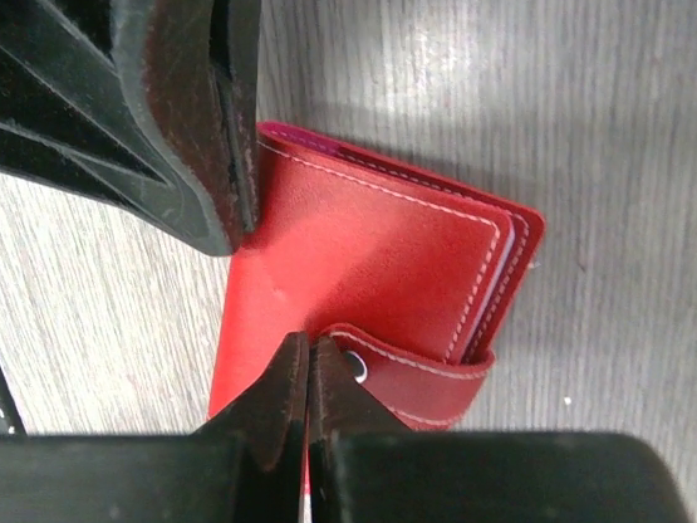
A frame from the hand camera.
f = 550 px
Distance to the surface at (227,370) exceeds distance to the surface at (690,210) by how much in inches? Answer in a sentence.
=> The depth gap between the surface at (690,210) and the farther surface at (227,370) is 1.3 inches.
What's the depth of the surface at (545,351) in this frame in inches? Answer in a sentence.
=> The estimated depth of the surface at (545,351) from the camera is 6.2 inches.
How far does the surface at (266,252) sit from the surface at (690,210) in inches? Answer in a sentence.
=> The estimated distance from the surface at (266,252) to the surface at (690,210) is 4.1 inches.
How far off is the surface at (266,252) from whoever took this picture in inches? Answer in a sentence.
=> In camera coordinates, the surface at (266,252) has a depth of 5.8 inches.
Give me the range from the camera to the surface at (561,279). (in inches) Answer in a sentence.
=> From where the picture was taken, the surface at (561,279) is about 5.9 inches away.
Let me know whether the surface at (320,150) is farther from the camera than 3 inches.
=> yep
